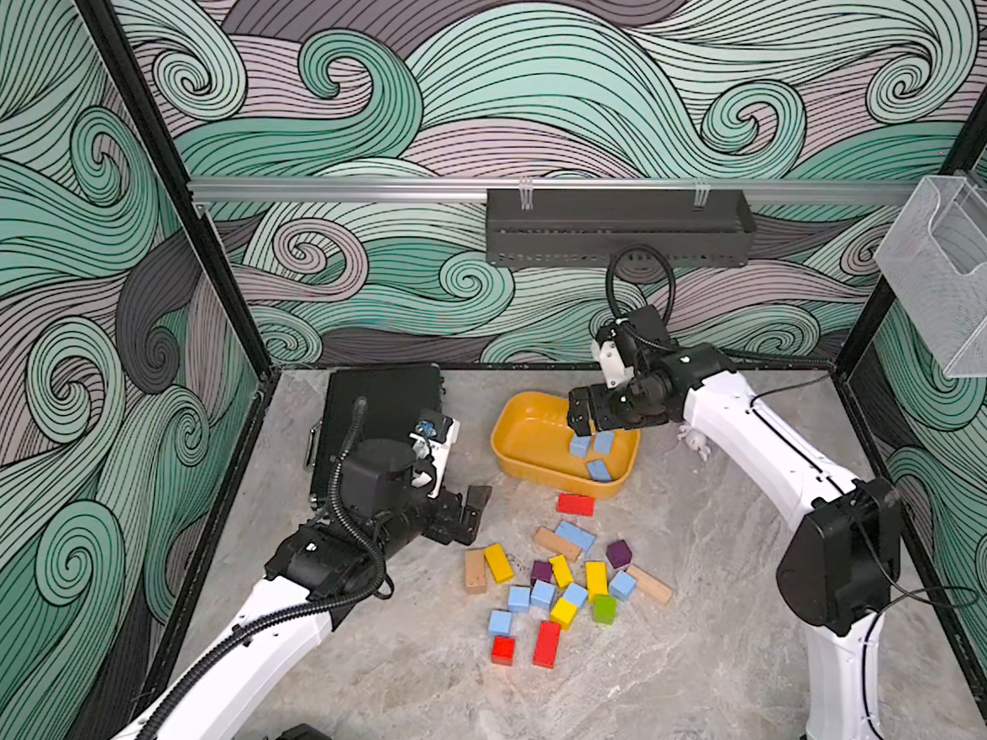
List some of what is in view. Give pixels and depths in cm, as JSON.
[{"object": "blue cube", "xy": [623, 585], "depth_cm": 91.3}, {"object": "blue long block", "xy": [575, 534], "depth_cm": 98.0}, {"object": "natural wood block", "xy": [547, 537], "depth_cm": 98.2}, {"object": "purple cube", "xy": [618, 553], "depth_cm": 95.9}, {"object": "yellow long block", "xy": [596, 578], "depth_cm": 93.3}, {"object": "yellow block", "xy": [496, 555], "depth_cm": 95.9}]
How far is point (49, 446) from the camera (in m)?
0.725
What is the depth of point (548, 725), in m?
0.810
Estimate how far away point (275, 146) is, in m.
0.945
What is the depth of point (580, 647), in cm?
87.5
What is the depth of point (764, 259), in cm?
107.8
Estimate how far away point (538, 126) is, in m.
0.906
